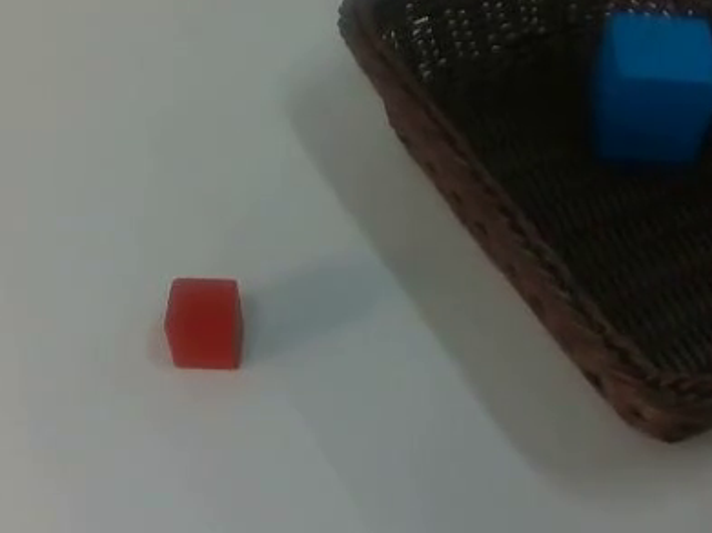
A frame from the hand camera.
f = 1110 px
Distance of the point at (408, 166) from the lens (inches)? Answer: Looks like 22.8 inches.
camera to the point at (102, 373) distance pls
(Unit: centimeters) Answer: Roughly 49.3 centimeters from the viewpoint.
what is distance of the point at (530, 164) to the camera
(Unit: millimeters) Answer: That's 561 millimeters.
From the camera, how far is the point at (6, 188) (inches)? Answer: Estimated at 22.6 inches.
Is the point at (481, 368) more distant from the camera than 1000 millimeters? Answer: No.
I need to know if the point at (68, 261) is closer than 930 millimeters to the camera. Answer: Yes.
